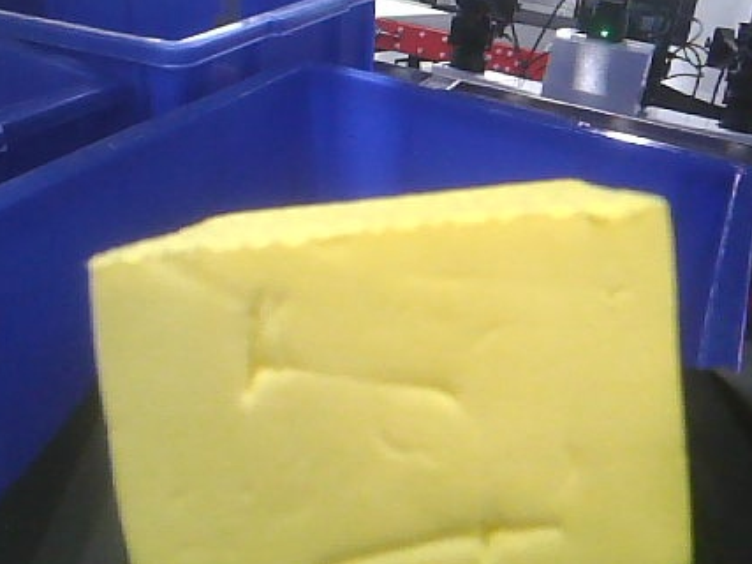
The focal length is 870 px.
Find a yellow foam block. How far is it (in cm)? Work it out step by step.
Location: (397, 415)
Edges: (110, 444), (683, 408)
Apparent size = √((683 - 110)² + (444 - 408)²) = 574 px
True size ≈ 5.3 cm
Depth = focal length · true size / apparent size = 870 · 5.3 / 574 = 8.0 cm
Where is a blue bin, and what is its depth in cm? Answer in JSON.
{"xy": [377, 136], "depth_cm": 70.5}
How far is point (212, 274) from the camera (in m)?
0.074
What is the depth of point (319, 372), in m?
0.076
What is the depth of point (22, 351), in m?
0.456
